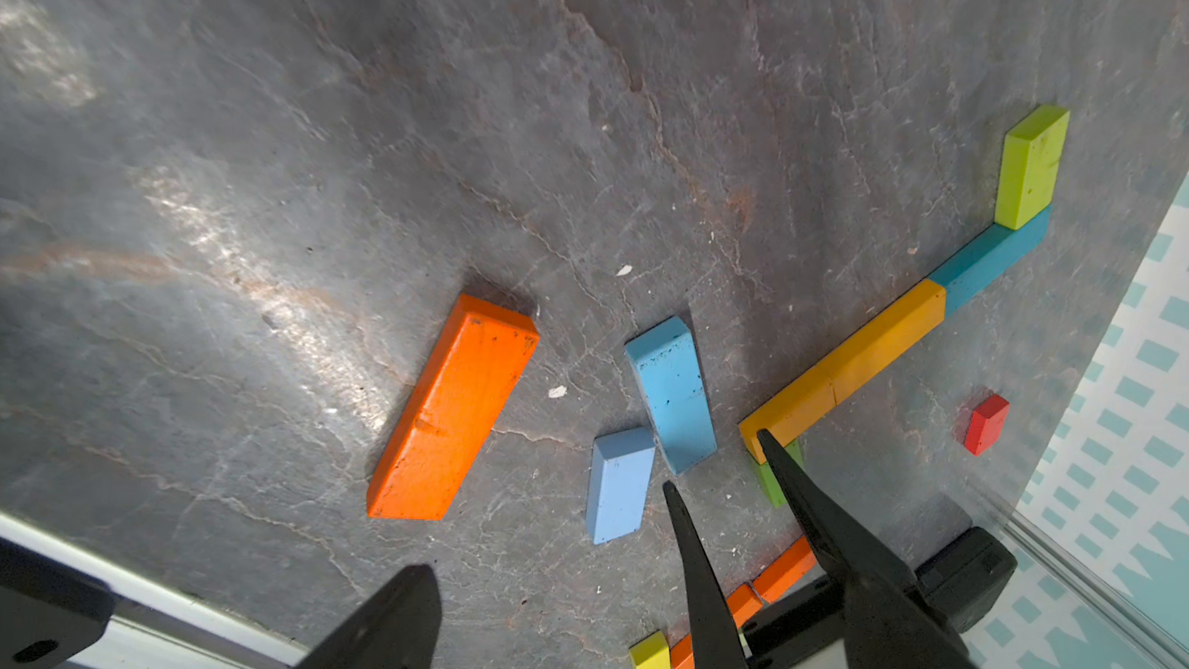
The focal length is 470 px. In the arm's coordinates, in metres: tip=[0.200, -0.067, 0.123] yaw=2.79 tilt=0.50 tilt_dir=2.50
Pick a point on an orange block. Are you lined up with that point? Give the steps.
Orange block: at (488, 339)
Spot straight below the gripper: (509, 332)
Error right in the picture ≈ -0.008 m
Error up in the picture ≈ -0.001 m
Picture right, in the arm's axes = (cos(yaw), sin(yaw)) = (cos(2.79), sin(2.79)) = (-0.939, 0.344)
Picture up, in the arm's axes = (-sin(yaw), cos(yaw)) = (-0.344, -0.939)
Move = error right * picture right + error up * picture up = -0.008 * (-0.939, 0.344) + (-0.001) * (-0.344, -0.939) = (0.008, -0.002) m
Goal = tip + move = (0.200, -0.067) + (0.008, -0.002) = (0.208, -0.069) m
Length of the move = sqrt(0.008^2 + (-0.002)^2) = 0.008 m
Lined up (within 0.02 m)? 0.008 < 0.02, so yes
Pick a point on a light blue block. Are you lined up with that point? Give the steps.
Light blue block: at (661, 353)
Spot straight below the gripper: (509, 332)
Error right in the picture ≈ 0.063 m
Error up in the picture ≈ -0.031 m
Picture right, in the arm's axes = (cos(yaw), sin(yaw)) = (cos(2.79), sin(2.79)) = (-0.939, 0.344)
Picture up, in the arm's axes = (-sin(yaw), cos(yaw)) = (-0.344, -0.939)
Move = error right * picture right + error up * picture up = 0.063 * (-0.939, 0.344) + (-0.031) * (-0.344, -0.939) = (-0.048, 0.051) m
Goal = tip + move = (0.200, -0.067) + (-0.048, 0.051) = (0.152, -0.016) m
Length of the move = sqrt((-0.048)^2 + 0.051^2) = 0.070 m
Lined up (within 0.02 m)? 0.070 >= 0.02, so no
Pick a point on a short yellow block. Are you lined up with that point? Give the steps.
Short yellow block: at (652, 649)
Spot straight below the gripper: (509, 332)
Error right in the picture ≈ 0.064 m
Error up in the picture ≈ -0.306 m
Picture right, in the arm's axes = (cos(yaw), sin(yaw)) = (cos(2.79), sin(2.79)) = (-0.939, 0.344)
Picture up, in the arm's axes = (-sin(yaw), cos(yaw)) = (-0.344, -0.939)
Move = error right * picture right + error up * picture up = 0.064 * (-0.939, 0.344) + (-0.306) * (-0.344, -0.939) = (0.045, 0.309) m
Goal = tip + move = (0.200, -0.067) + (0.045, 0.309) = (0.245, 0.242) m
Length of the move = sqrt(0.045^2 + 0.309^2) = 0.312 m
Lined up (within 0.02 m)? 0.312 >= 0.02, so no
